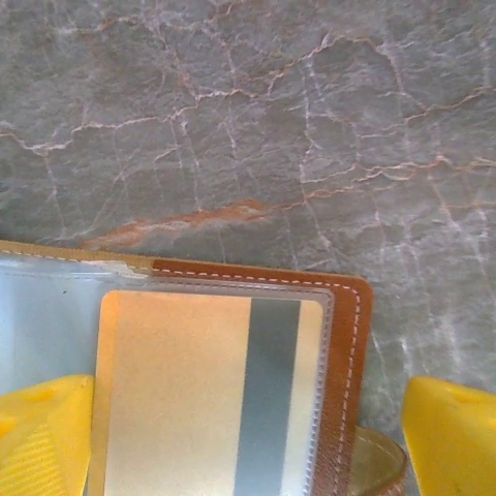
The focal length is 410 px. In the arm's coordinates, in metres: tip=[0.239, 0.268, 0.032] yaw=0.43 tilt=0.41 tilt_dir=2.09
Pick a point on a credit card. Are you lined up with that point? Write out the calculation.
Credit card: pixel (197, 393)
Spot straight below the gripper: (254, 386)
Error right in the picture ~ -0.014 m
Error up in the picture ~ -0.001 m
Picture right, in the arm's axes = (cos(yaw), sin(yaw)) = (cos(0.43), sin(0.43)) = (0.909, 0.417)
Picture up, in the arm's axes = (-sin(yaw), cos(yaw)) = (-0.417, 0.909)
Move = error right * picture right + error up * picture up = -0.014 * (0.909, 0.417) + (-0.001) * (-0.417, 0.909) = (-0.012, -0.007) m
Goal = tip + move = (0.239, 0.268) + (-0.012, -0.007) = (0.227, 0.261) m
Distance to move = sqrt((-0.012)**2 + (-0.007)**2) = 0.014 m
Lined up (within 0.02 m)? 0.014 < 0.02, so yes
